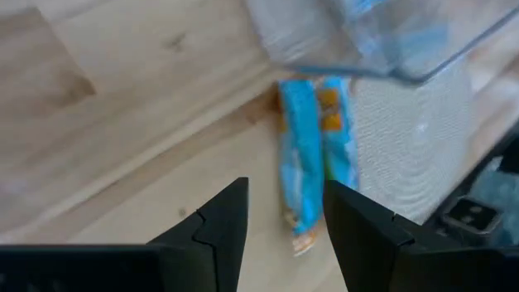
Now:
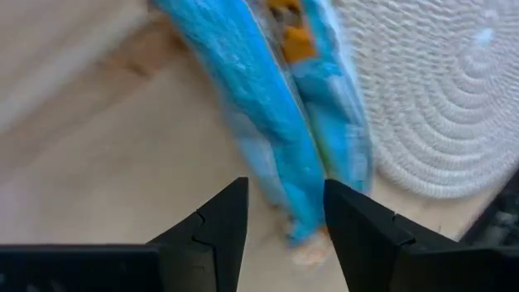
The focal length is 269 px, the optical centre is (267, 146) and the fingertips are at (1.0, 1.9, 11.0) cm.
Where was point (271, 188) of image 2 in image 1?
[291, 198]
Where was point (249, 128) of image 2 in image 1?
[295, 160]
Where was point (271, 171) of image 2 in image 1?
[297, 188]
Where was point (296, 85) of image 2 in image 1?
[323, 141]
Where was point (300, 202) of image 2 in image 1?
[307, 209]
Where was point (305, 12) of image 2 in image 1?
[339, 108]
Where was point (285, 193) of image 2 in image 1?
[299, 202]
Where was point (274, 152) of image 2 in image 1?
[303, 176]
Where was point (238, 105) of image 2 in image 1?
[296, 147]
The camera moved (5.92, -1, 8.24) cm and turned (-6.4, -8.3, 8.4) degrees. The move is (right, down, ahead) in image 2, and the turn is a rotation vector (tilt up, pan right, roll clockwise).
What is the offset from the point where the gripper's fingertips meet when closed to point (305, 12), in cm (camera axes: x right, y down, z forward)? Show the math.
Match in image 1: (339, 108)
Lens distortion: small
Corrected for the turn = (339, 108) rotated by (6.4, 8.3, -8.4) degrees = (376, 60)
Disparity in x = 376 - 305 = 71 px
Pixels from centre = 376 - 267 = 109 px
Depth = (focal length × move right - pixels from centre × move ahead) / disparity = (269 × 5.92 - 109 × 8.24) / 71 = (1592.48 - 898.16) / 71 = 694.32 / 71 = 9.8 cm
Right of the camera = (x - centre x) × depth / focal length = (305 - 267) × 9.8 / 269 = 1.4 cm
Down from the camera = (y - centre y) × depth / focal length = (12 - 146) × 9.8 / 269 = -4.9 cm
From the fingertips = (right, down, depth) - fingertips = (1.4, -4.9, 9.8) - (1.0, 1.9, 11.0) = (0.4, -6.8, -1.2) cm
Is that point where the fingertips would close? no
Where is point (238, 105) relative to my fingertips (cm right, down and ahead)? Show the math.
Match in image 1: (296, 147)
Lens distortion: small
Corrected for the turn = (296, 147) rotated by (6.4, 8.3, -8.4) degrees = (334, 109)
Disparity in x = 334 - 238 = 96 px
Pixels from centre = 334 - 267 = 67 px
Depth = (focal length × move right - pixels from centre × move ahead) / disparity = (269 × 5.92 - 67 × 8.24) / 96 = (1592.48 - 552.08) / 96 = 1040.4 / 96 = 10.8 cm
Right of the camera = (x - centre x) × depth / focal length = (238 - 267) × 10.8 / 269 = -1.2 cm
Down from the camera = (y - centre y) × depth / focal length = (105 - 146) × 10.8 / 269 = -1.6 cm
From the fingertips = (right, down, depth) - fingertips = (-1.2, -1.6, 10.8) - (1.0, 1.9, 11.0) = (-2.2, -3.5, -0.2) cm
Is that point where the fingertips would close? no
